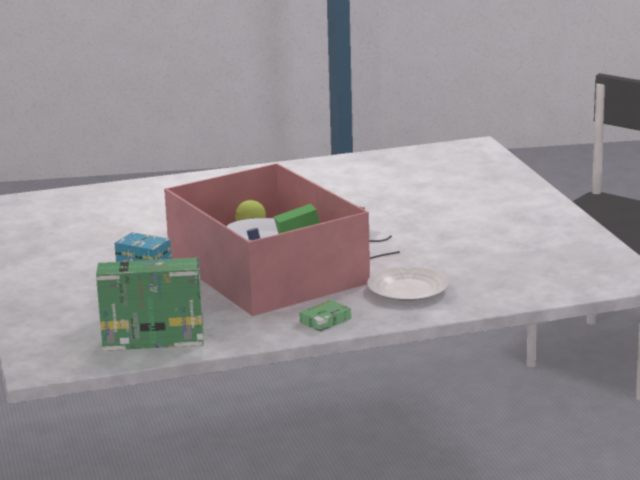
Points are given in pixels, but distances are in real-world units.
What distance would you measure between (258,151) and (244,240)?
135.30 inches

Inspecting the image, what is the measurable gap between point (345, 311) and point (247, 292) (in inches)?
8.47

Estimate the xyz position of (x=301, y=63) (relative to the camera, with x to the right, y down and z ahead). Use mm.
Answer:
(-78, -745, 6538)

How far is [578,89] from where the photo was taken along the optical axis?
672.4 centimetres

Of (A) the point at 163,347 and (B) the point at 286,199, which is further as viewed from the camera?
(B) the point at 286,199

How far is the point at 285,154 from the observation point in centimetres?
668.2

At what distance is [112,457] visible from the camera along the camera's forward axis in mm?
4406

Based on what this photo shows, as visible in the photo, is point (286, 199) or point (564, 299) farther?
point (286, 199)

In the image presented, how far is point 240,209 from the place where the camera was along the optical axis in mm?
3595

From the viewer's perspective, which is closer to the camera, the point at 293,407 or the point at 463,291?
the point at 463,291

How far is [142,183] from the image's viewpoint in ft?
13.404

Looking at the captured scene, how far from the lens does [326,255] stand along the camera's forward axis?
3.352m

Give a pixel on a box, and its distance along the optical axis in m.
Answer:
(325, 315), 3.230 m

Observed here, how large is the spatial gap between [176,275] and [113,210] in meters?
0.841

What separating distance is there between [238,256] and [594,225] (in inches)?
36.95

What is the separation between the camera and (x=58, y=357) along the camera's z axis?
3.142 meters

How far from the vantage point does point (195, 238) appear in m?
3.462

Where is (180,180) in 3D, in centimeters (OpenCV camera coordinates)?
(-36.9, -15.7, 409.9)
